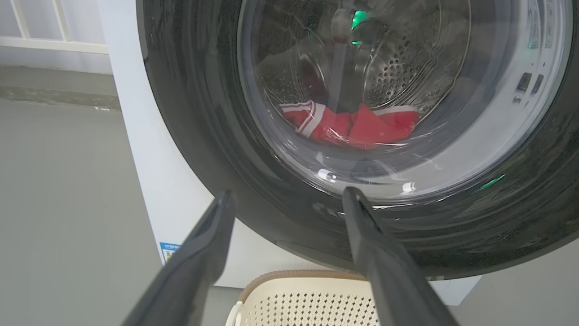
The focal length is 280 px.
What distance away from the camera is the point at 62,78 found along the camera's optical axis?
103.2cm

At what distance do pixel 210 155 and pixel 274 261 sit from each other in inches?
9.66

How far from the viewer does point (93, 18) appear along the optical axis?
894 millimetres

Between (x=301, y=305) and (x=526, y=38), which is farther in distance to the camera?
(x=301, y=305)

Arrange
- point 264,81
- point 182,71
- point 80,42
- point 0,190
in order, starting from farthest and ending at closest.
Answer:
point 80,42
point 0,190
point 264,81
point 182,71

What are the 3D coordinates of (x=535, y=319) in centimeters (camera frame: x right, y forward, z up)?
(50.3, 55.2, -32.3)

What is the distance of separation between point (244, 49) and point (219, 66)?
0.118ft

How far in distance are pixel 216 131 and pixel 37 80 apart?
1128mm

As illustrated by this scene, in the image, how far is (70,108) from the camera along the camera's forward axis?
40.45 inches

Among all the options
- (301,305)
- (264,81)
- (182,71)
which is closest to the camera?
(182,71)

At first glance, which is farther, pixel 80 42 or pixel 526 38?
pixel 80 42

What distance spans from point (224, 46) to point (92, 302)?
0.514 m

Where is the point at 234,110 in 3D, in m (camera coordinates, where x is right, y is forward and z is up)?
(-0.063, 0.315, 0.060)

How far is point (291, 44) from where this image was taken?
0.334m

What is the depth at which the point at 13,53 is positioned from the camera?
1.017 m

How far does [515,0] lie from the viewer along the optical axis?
261mm

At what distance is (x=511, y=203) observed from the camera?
32.1 cm

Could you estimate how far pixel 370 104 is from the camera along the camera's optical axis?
39.3cm

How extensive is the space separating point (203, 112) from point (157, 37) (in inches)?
3.31

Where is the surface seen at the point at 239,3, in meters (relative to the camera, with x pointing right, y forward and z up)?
(-0.050, 0.269, 0.160)

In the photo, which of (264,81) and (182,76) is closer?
(182,76)

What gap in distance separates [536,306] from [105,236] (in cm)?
94.1

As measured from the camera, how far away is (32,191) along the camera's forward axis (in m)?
0.692
